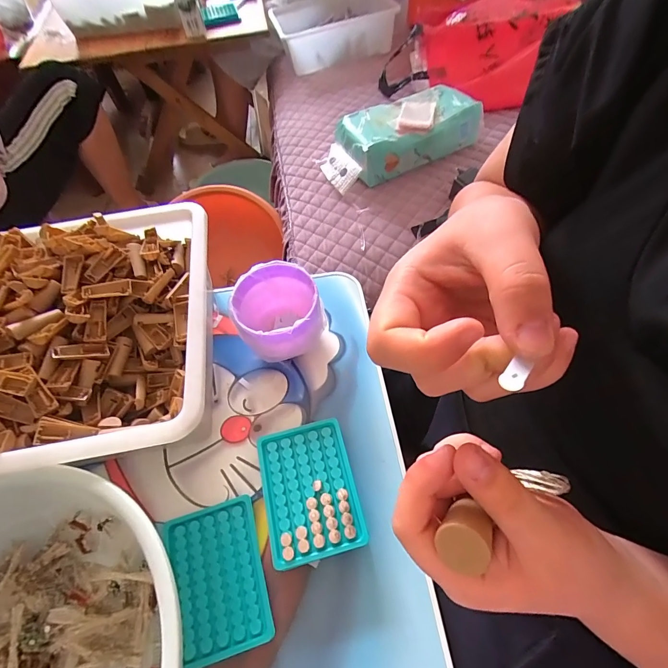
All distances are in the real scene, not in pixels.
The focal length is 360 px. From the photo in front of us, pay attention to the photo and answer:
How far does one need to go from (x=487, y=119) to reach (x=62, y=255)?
0.868 m

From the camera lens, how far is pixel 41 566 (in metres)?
0.366

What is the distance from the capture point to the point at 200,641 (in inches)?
13.33

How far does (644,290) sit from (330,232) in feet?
1.923

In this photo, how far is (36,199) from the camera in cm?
121.6

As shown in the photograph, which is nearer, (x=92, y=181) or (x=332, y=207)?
(x=332, y=207)

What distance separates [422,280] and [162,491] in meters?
0.409

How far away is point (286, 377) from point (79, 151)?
3.714 feet

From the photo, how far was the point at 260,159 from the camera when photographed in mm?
1410

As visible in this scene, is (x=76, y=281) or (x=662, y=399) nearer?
(x=662, y=399)

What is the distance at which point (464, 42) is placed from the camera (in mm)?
910

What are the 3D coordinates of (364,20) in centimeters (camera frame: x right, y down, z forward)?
(9.1, -92.0, 106.2)

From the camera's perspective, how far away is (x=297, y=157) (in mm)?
869

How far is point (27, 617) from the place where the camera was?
1.113 ft

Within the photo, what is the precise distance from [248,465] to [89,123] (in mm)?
1137

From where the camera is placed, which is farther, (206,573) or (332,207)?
(332,207)

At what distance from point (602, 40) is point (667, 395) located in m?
0.209

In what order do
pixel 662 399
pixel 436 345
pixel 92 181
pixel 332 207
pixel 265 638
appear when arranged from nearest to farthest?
pixel 436 345, pixel 662 399, pixel 265 638, pixel 332 207, pixel 92 181

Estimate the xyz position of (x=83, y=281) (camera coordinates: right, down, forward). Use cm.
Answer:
(-29.8, -6.2, 43.0)

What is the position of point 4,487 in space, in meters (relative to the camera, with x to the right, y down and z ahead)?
(-0.305, 0.142, 0.334)

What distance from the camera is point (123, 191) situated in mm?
1318

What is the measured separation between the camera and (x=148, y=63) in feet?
3.568

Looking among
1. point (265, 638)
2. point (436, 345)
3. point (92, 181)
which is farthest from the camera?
point (92, 181)
